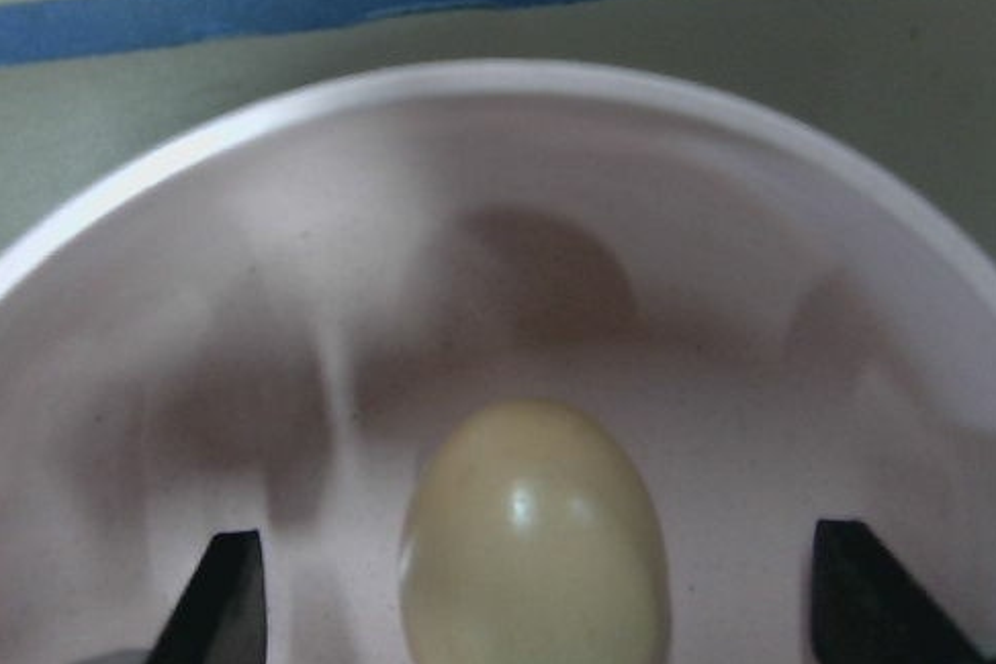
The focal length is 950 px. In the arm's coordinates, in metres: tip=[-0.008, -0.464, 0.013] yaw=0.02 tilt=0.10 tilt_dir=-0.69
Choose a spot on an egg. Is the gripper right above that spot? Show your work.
Egg: at (534, 550)
Spot straight below the gripper: (530, 556)
Gap right in the image ≈ -0.002 m
Gap up in the image ≈ 0.009 m
Image right, in the arm's axes = (cos(yaw), sin(yaw)) = (cos(0.02), sin(0.02)) = (1.000, 0.020)
Image up, in the arm's axes = (-sin(yaw), cos(yaw)) = (-0.020, 1.000)
Move = gap right × image right + gap up × image up = -0.002 × (1.000, 0.020) + 0.009 × (-0.020, 1.000) = (-0.002, 0.009) m
Goal = tip + move = (-0.008, -0.464) + (-0.002, 0.009) = (-0.010, -0.455) m
Distance to move = √((-0.002)² + 0.009²) = 0.009 m
Lined up (within 0.02 m)? 0.009 < 0.02, so yes
